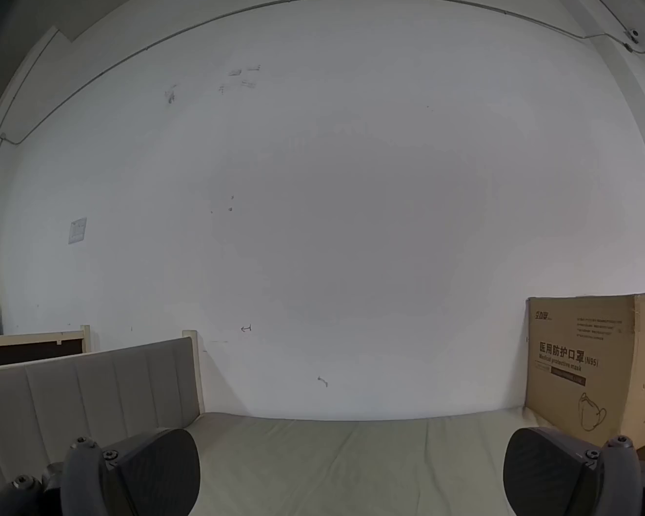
Please report the distance between the lens and the spot at (x=150, y=150).
A) 434 centimeters
B) 143 centimeters
C) 300 centimeters
D) 207 centimeters
Answer:
B)
Farther one, the spot at (x=272, y=470) or the spot at (x=534, y=211)?
A) the spot at (x=534, y=211)
B) the spot at (x=272, y=470)
Answer:
A)
Can you tell me which is farther away, the spot at (x=230, y=150) or the spot at (x=458, y=490)?
A) the spot at (x=458, y=490)
B) the spot at (x=230, y=150)
Answer:
B)
Give the depth of the spot at (x=323, y=146) relative to the camera.
A) 75 centimeters
B) 45 centimeters
C) 125 centimeters
Answer:
C)
Estimate how far from the lens the spot at (x=163, y=319) is.
A) 56 centimeters
B) 123 centimeters
Answer:
B)
